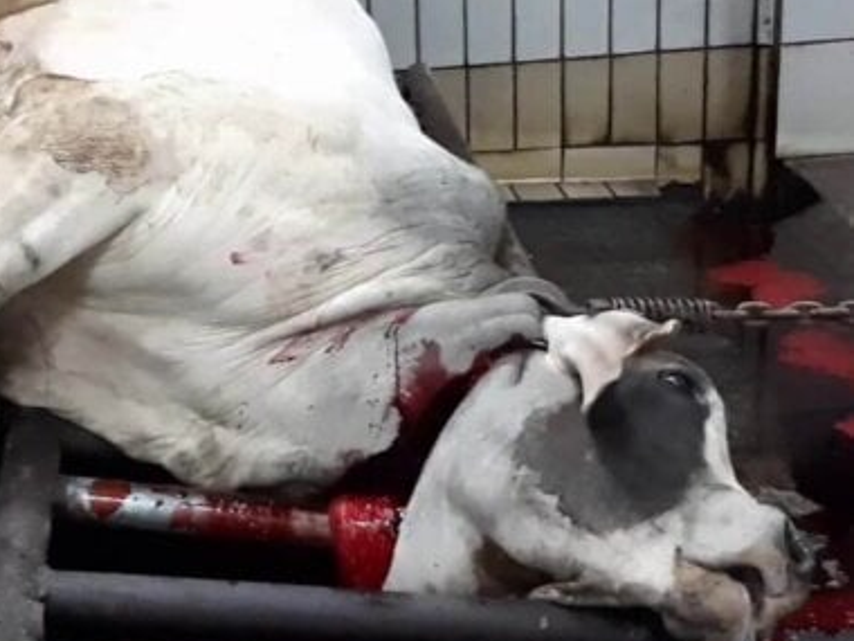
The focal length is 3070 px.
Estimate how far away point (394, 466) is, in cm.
445.2
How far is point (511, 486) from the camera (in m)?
4.134
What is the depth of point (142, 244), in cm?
446.6
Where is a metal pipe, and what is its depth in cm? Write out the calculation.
Location: (340, 617)
Edge pixels: (48, 599), (664, 639)
Apparent size = √((664 - 48)² + (639 - 599)²) = 617 px
Physical size ≈ 82.0 cm
Depth = focal length × physical size / apparent size = 3070 × 82.0 / 617 = 408.0 cm
